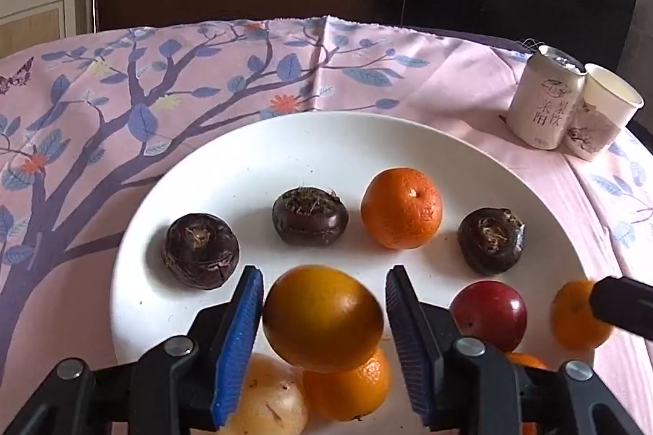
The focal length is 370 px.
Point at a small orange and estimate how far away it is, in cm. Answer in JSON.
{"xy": [400, 203], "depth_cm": 19.3}
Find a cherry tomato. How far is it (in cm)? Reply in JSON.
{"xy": [487, 310], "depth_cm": 15.1}
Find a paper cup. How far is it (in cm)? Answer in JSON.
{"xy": [608, 104], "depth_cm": 26.8}
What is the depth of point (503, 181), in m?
0.236
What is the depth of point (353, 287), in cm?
11.3
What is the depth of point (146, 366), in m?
0.068
